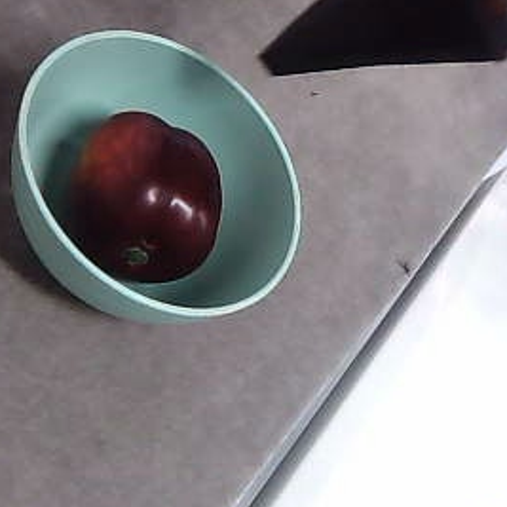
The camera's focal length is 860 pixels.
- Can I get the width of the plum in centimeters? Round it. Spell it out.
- six centimetres
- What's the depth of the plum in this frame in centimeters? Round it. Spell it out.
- thirty-two centimetres
